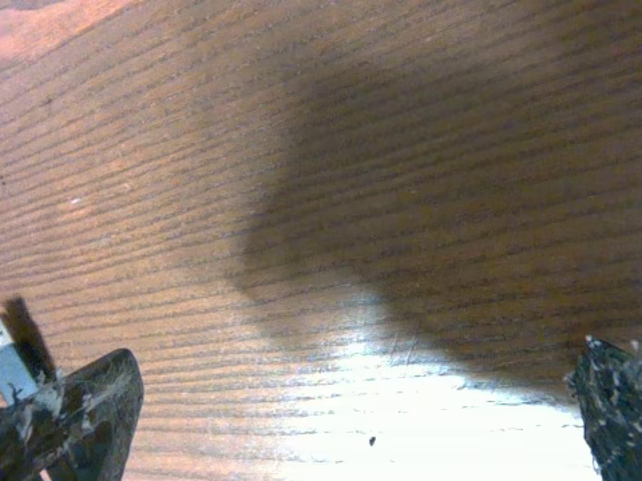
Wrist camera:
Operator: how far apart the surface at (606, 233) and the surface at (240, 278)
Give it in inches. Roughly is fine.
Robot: 4in or so.
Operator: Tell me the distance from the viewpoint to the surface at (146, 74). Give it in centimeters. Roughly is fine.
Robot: I'd estimate 14cm.
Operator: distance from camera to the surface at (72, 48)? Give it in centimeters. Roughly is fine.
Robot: I'd say 15cm.
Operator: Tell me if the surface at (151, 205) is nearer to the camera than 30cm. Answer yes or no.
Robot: Yes
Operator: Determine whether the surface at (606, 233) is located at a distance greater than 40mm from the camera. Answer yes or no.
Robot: Yes
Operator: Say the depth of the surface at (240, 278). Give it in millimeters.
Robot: 131mm, roughly.
